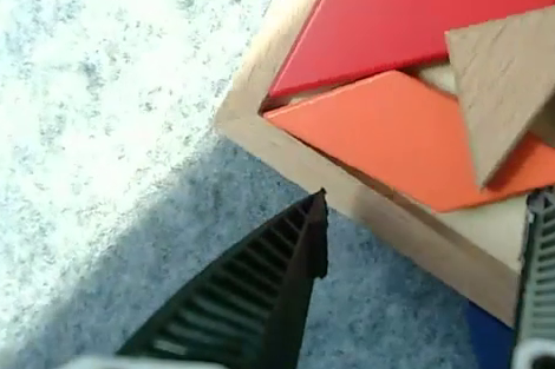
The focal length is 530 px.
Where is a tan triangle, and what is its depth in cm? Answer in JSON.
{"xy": [514, 60], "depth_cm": 10.8}
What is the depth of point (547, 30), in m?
0.106
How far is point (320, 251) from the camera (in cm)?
11.8
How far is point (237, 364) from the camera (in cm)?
7.9
